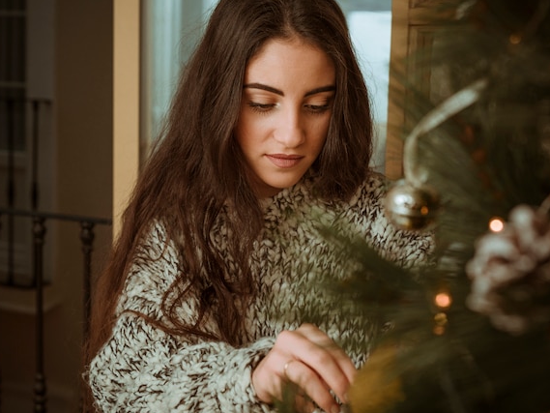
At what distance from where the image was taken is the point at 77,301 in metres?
3.98

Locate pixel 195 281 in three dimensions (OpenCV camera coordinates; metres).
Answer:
(-0.12, 0.12, 1.09)

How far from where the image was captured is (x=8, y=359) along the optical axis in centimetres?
430

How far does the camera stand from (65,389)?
406 centimetres

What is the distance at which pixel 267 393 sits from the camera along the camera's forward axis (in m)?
0.65

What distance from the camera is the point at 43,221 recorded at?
8.02 feet

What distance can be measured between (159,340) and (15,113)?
3.81 metres

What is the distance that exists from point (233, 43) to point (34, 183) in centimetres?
308

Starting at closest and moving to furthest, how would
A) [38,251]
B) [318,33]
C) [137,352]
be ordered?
1. [137,352]
2. [318,33]
3. [38,251]

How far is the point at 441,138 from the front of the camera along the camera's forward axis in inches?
14.0

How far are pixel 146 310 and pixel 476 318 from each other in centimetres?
74

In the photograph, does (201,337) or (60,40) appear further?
(60,40)

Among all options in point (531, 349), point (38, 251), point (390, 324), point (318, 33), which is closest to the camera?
point (531, 349)

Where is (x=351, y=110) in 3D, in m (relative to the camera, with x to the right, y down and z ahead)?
(0.14, -0.17, 1.26)

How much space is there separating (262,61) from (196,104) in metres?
0.19

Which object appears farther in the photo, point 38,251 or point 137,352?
point 38,251

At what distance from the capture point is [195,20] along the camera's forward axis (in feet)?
6.08

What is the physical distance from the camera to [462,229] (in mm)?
344

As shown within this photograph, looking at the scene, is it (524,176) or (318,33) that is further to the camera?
(318,33)

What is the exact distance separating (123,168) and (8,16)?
2.81 m

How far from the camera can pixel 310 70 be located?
1101 millimetres

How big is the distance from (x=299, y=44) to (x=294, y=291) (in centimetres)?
77

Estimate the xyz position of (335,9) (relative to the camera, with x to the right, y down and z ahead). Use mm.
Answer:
(108, -349, 1246)
